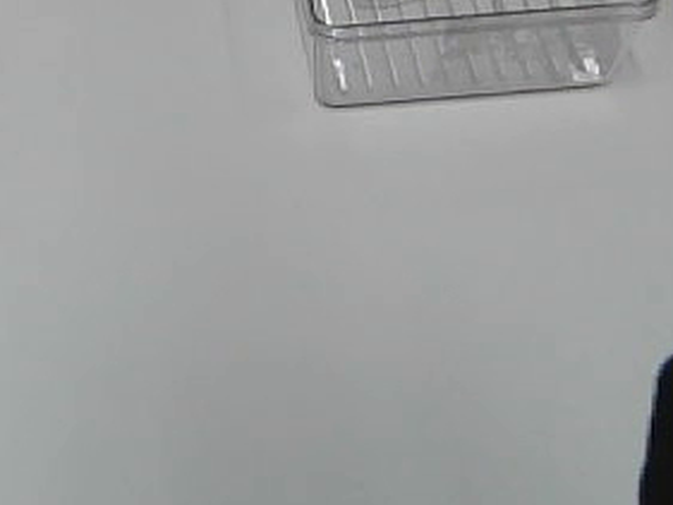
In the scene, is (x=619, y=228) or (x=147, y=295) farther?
(x=619, y=228)

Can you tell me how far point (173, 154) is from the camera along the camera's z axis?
456 mm

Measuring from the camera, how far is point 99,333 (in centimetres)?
40.7

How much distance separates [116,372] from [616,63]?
23.8 centimetres

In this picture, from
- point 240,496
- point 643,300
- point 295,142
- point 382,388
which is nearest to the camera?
point 240,496

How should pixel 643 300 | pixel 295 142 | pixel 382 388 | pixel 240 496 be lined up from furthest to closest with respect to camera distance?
pixel 295 142, pixel 643 300, pixel 382 388, pixel 240 496

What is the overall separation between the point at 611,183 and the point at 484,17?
8.0 centimetres

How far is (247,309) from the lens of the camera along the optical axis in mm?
418

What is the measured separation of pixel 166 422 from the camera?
0.391 metres

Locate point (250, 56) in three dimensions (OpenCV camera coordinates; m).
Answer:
(-0.036, -0.082, 0.489)

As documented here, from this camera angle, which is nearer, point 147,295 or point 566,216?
point 147,295

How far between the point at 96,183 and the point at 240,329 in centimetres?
8.4

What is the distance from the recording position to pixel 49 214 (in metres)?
0.434

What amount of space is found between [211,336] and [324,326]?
39 millimetres

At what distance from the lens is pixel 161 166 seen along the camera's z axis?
45.1 centimetres

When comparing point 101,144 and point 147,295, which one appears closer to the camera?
point 147,295

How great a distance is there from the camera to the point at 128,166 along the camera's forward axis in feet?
1.476

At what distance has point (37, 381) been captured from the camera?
1.295 ft

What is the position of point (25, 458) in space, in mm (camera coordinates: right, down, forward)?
(-100, 66, 379)

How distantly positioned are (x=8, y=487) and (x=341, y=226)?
0.151 m

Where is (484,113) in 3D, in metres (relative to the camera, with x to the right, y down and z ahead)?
(0.059, -0.056, 0.480)

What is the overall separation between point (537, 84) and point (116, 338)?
0.202 m

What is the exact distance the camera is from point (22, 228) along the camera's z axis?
1.411 feet
